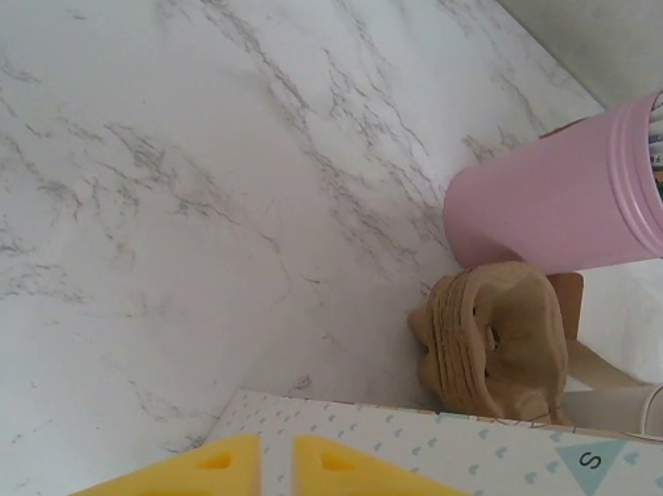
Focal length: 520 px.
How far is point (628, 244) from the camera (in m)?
0.33
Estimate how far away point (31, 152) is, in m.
0.28
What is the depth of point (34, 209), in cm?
27.9
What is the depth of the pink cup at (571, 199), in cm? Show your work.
True size ≈ 15.1 cm
Opposite edges: (447, 233), (652, 178)
Apparent size = √((652 - 447)² + (233 - 178)²) = 212 px
Distance from the camera = focal length × true size / apparent size = 520 × 15.1 / 212 = 37.0 cm
